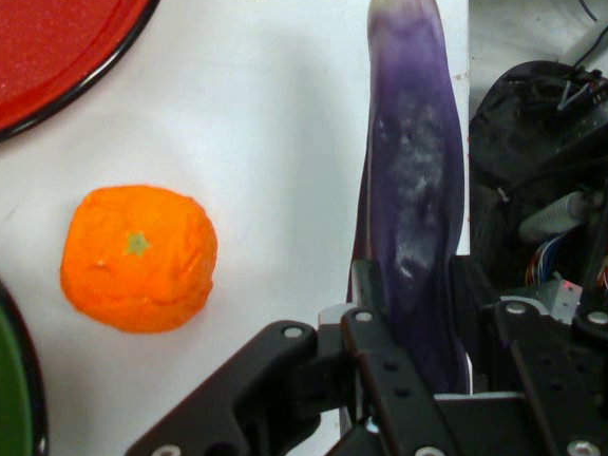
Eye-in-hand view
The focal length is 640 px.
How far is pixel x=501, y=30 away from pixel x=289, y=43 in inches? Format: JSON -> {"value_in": 34.7}
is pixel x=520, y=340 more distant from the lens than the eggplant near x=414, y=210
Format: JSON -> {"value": false}
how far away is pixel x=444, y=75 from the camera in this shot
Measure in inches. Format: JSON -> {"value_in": 7.8}
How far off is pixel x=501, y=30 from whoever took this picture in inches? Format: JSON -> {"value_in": 42.3}
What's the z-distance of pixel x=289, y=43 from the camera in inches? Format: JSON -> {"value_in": 11.8}
